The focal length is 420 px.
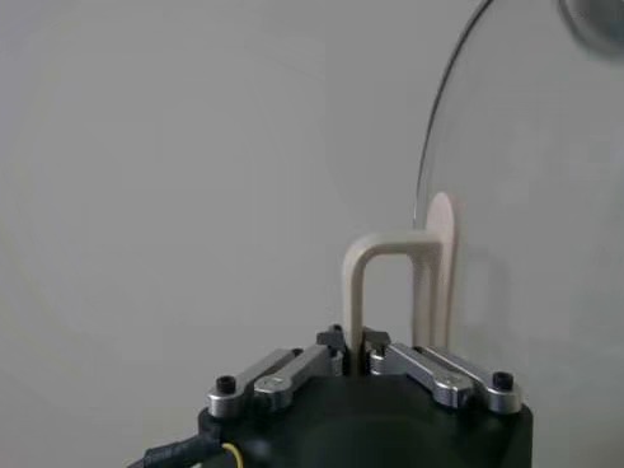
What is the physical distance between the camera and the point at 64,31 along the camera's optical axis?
0.591 metres

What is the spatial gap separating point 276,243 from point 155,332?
24.4 cm

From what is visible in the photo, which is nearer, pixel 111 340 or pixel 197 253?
pixel 197 253

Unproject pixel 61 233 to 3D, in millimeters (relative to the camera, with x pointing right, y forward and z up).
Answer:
(-382, 649, 1)

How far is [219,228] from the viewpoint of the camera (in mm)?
601

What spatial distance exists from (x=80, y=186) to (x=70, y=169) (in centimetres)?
2.8

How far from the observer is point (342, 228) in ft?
1.850

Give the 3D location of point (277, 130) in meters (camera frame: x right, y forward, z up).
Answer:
(-0.045, 0.558, 0.136)

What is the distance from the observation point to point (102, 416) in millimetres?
694

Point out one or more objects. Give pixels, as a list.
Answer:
- glass [580, 240]
- handle [392, 248]

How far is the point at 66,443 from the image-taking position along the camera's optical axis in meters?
0.716

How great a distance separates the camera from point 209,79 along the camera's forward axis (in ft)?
1.857

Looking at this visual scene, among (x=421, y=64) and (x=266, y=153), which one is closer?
(x=421, y=64)

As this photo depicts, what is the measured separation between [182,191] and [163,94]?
5.24 inches

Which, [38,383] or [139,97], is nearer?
[139,97]

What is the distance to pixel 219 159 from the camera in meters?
0.583

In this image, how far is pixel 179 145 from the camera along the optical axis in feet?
1.937

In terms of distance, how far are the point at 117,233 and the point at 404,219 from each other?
420 millimetres
